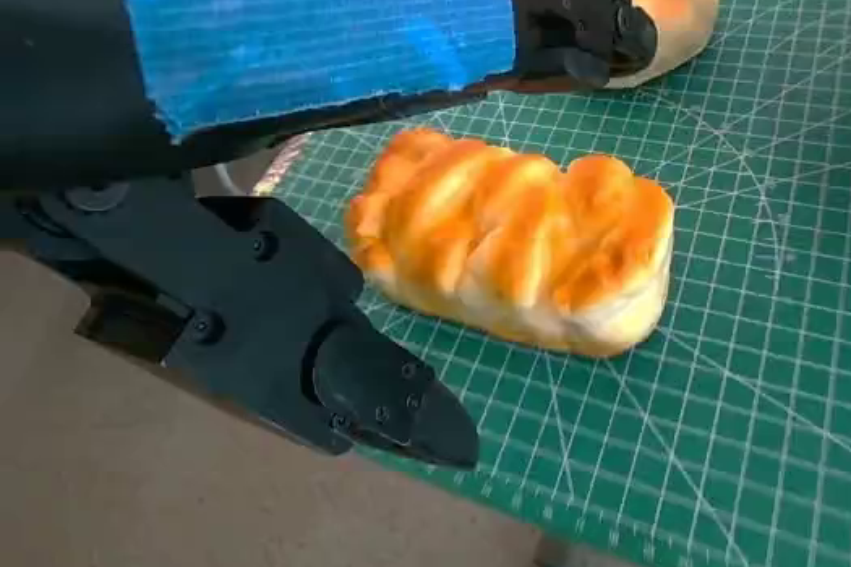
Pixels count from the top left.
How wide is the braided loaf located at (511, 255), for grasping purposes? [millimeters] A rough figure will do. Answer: 59 mm
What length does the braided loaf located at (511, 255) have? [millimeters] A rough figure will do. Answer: 109 mm
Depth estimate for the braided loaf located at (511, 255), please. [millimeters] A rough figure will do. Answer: 188 mm
